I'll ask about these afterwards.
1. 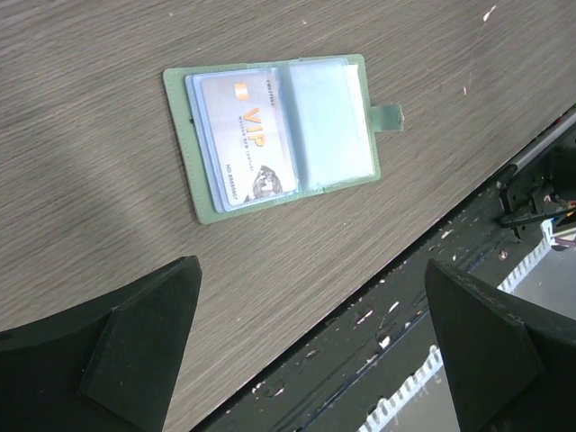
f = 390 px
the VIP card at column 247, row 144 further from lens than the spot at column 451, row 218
Nope
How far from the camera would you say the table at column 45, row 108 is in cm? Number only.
23.4
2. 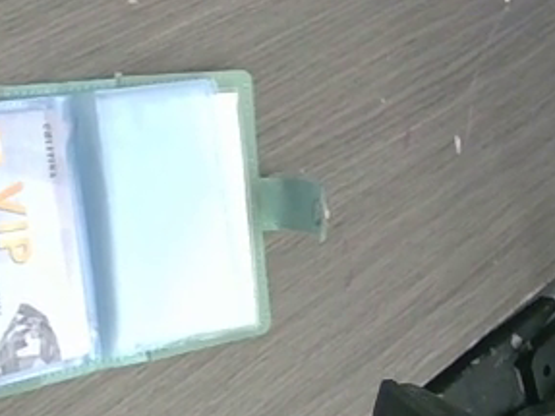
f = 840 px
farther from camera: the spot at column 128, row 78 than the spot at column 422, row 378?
Nope
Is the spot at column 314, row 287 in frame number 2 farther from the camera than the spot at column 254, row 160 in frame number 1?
Yep
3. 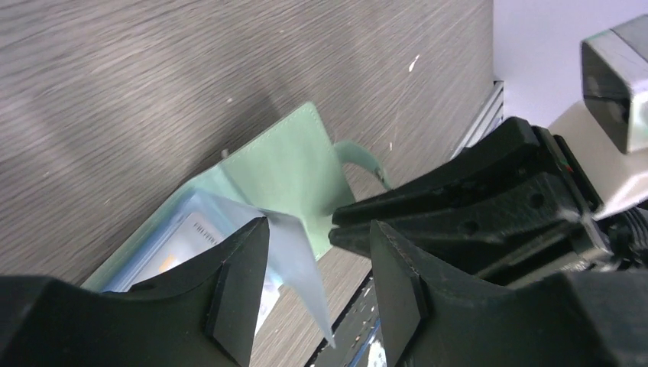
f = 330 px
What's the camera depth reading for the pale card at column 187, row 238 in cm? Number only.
16.2
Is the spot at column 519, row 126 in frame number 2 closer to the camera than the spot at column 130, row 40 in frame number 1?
Nope
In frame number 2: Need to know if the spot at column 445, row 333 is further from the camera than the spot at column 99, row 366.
Yep
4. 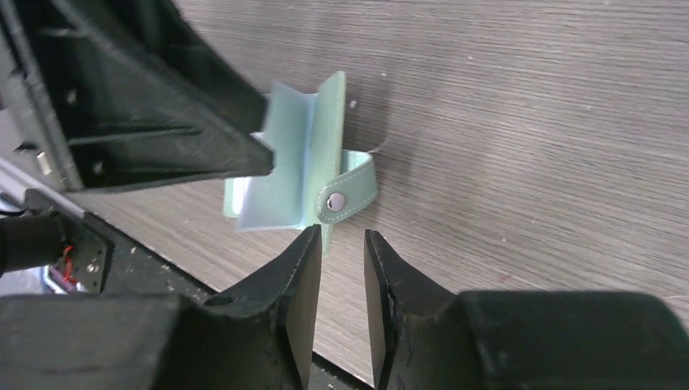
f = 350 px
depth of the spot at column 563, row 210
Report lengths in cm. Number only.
19.2
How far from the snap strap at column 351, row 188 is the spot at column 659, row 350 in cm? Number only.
17.1
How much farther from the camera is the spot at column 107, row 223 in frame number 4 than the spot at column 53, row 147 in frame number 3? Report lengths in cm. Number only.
27.9
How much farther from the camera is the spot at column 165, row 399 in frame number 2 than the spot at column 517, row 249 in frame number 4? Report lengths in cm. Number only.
11.3
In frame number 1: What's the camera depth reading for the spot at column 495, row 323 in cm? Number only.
8.7
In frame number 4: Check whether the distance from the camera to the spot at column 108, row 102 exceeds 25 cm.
Nope
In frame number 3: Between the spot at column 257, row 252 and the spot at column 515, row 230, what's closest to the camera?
spot at column 257, row 252
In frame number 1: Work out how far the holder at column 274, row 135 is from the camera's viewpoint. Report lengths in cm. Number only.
28.3
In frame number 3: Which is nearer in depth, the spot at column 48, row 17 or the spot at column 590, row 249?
spot at column 48, row 17
